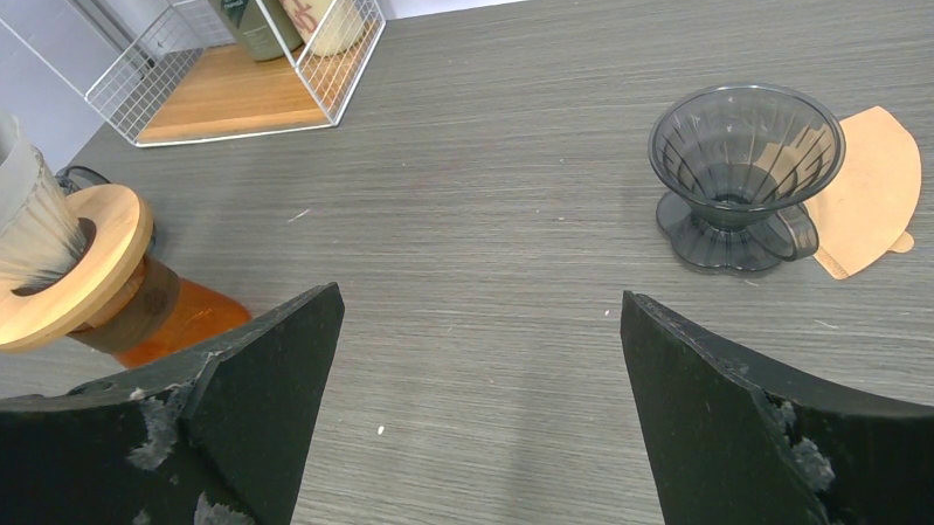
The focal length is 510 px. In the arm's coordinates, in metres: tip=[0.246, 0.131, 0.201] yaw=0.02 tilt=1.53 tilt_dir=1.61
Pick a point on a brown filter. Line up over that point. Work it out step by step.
Brown filter: at (874, 187)
Going straight down, the gripper lands at: (576, 466)
Offset right in the picture ≈ 0.223 m
Offset up in the picture ≈ 0.167 m
Picture right, in the arm's axes = (cos(yaw), sin(yaw)) = (cos(0.02), sin(0.02)) = (1.000, 0.020)
Picture up, in the arm's axes = (-sin(yaw), cos(yaw)) = (-0.020, 1.000)
Move = offset right × picture right + offset up × picture up = 0.223 × (1.000, 0.020) + 0.167 × (-0.020, 1.000) = (0.220, 0.171) m
Goal = tip + move = (0.246, 0.131) + (0.220, 0.171) = (0.466, 0.302) m
Length of the move = √(0.220² + 0.171²) = 0.279 m
Lined up already (within 0.02 m)? 0.279 ≥ 0.02, so no
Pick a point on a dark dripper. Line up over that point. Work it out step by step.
Dark dripper: at (742, 157)
Going straight down, the gripper lands at: (576, 466)
Offset right in the picture ≈ 0.139 m
Offset up in the picture ≈ 0.181 m
Picture right, in the arm's axes = (cos(yaw), sin(yaw)) = (cos(0.02), sin(0.02)) = (1.000, 0.020)
Picture up, in the arm's axes = (-sin(yaw), cos(yaw)) = (-0.020, 1.000)
Move = offset right × picture right + offset up × picture up = 0.139 × (1.000, 0.020) + 0.181 × (-0.020, 1.000) = (0.135, 0.184) m
Goal = tip + move = (0.246, 0.131) + (0.135, 0.184) = (0.381, 0.315) m
Length of the move = √(0.135² + 0.184²) = 0.228 m
Lined up already (within 0.02 m)? 0.228 ≥ 0.02, so no
